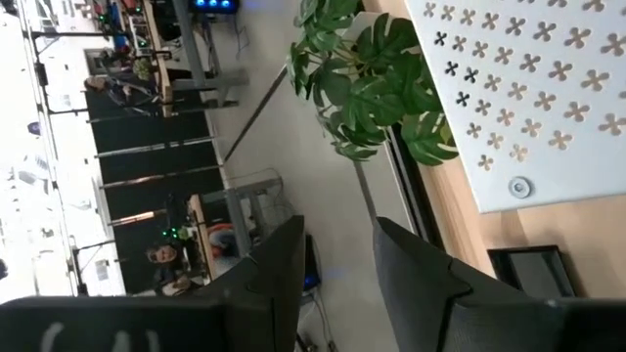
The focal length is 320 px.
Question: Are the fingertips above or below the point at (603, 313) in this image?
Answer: above

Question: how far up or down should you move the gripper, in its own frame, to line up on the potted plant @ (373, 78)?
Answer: up: 43 millimeters

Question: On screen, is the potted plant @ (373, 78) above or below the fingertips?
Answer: above

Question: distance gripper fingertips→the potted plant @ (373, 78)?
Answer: 199 millimeters

